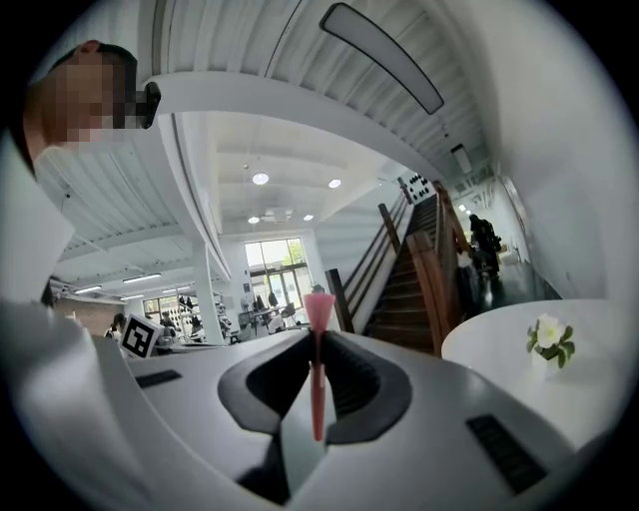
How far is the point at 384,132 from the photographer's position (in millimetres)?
1315

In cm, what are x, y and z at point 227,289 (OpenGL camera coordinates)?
(-420.7, -147.1, -602.9)

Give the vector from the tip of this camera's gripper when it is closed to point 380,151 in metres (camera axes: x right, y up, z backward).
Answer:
(0.728, 1.330, -1.410)

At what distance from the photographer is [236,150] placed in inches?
153.63

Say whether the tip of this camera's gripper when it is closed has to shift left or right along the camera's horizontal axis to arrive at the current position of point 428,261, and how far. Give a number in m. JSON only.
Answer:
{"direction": "right", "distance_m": 0.837}

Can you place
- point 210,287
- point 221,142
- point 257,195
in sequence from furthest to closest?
1. point 257,195
2. point 221,142
3. point 210,287

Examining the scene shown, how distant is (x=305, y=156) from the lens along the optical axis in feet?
16.082

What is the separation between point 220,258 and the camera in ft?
13.081

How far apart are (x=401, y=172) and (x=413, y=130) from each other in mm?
5529

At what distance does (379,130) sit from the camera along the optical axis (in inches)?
50.33

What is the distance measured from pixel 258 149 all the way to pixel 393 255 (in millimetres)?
5248

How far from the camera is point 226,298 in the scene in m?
5.906

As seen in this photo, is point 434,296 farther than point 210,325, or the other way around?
point 210,325

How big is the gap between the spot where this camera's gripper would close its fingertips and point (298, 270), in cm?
748.4

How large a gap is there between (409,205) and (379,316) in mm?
4154

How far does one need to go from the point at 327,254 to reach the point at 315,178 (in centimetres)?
494.2

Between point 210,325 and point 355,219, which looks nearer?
point 210,325

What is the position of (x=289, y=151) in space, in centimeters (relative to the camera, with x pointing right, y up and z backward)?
(-111.2, 370.8, -455.0)

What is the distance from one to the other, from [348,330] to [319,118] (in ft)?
8.341

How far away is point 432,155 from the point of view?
1.882 m

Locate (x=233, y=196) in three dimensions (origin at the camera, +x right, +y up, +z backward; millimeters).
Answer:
(-3631, 2533, -5450)

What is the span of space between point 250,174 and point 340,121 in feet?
16.759

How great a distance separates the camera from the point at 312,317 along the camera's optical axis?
104mm

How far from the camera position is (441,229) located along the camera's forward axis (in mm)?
1556

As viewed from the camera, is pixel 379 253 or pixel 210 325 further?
pixel 379 253

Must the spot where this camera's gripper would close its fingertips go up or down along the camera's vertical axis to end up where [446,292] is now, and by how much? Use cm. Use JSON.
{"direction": "down", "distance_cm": 23.6}

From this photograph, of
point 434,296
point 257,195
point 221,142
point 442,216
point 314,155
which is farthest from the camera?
point 257,195
